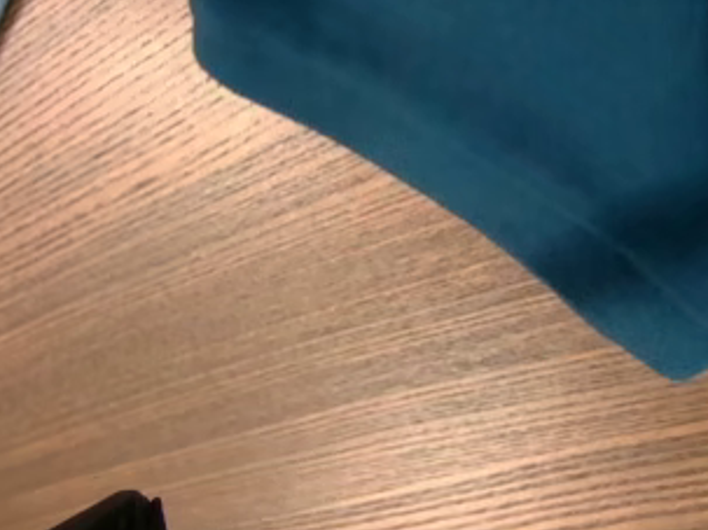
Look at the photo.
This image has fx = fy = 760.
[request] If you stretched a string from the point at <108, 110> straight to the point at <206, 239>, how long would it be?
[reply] 1.8 inches
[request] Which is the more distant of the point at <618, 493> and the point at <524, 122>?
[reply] the point at <618, 493>
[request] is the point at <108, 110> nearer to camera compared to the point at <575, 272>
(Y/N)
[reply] N
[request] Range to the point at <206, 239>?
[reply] 9.4 inches
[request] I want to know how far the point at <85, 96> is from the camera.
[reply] 9.3 inches
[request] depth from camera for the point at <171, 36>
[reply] 8.4 inches
